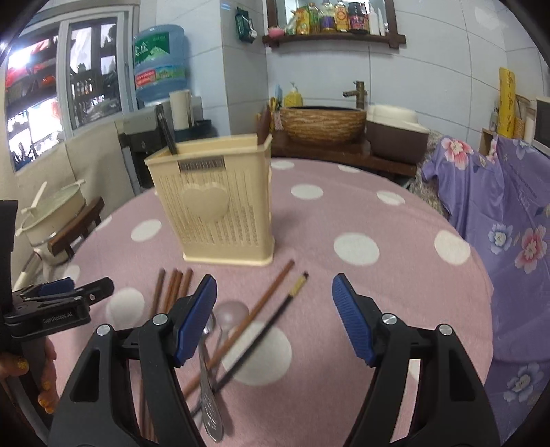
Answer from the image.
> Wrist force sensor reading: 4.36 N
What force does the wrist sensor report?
The wrist sensor reports a force of 4.36 N.
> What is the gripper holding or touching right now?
Nothing, it looks empty
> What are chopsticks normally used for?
Picking up and eating food
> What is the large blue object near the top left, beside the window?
It is a large plastic water bottle.
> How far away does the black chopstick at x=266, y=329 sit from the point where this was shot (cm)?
19.9
